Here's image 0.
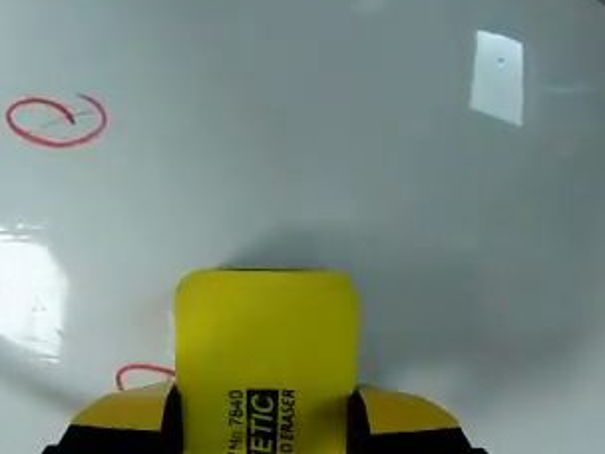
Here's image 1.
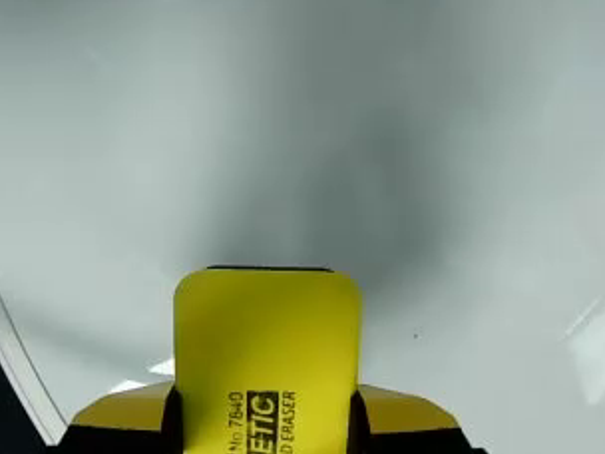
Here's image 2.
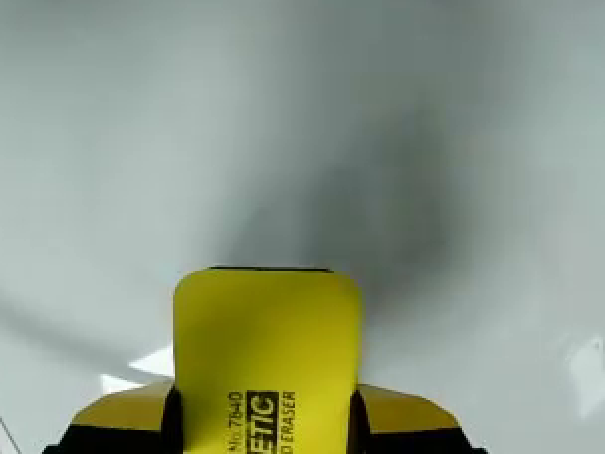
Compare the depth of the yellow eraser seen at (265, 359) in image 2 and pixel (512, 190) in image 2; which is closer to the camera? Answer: The yellow eraser seen at (265, 359) in image 2
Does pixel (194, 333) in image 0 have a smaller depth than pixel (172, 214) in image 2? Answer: Yep
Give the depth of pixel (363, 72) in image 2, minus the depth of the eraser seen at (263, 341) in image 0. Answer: 7.3cm
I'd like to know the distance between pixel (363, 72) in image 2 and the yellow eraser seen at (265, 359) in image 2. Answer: Approximately 12.6cm
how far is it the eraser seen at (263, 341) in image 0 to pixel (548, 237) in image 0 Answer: Approximately 13.0cm
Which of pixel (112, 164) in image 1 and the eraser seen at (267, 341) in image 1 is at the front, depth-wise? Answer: The eraser seen at (267, 341) in image 1
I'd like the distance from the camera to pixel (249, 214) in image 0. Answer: Approximately 14.0cm
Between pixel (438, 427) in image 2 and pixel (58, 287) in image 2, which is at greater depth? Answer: Pixel (58, 287) in image 2
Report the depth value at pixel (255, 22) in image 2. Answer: Approximately 16.7cm
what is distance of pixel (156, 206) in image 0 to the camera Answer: Approximately 13.6cm
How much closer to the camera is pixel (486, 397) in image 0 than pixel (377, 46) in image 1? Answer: 2.5cm
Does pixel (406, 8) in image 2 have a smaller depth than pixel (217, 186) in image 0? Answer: Nope
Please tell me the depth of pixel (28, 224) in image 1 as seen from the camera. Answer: Approximately 15.9cm
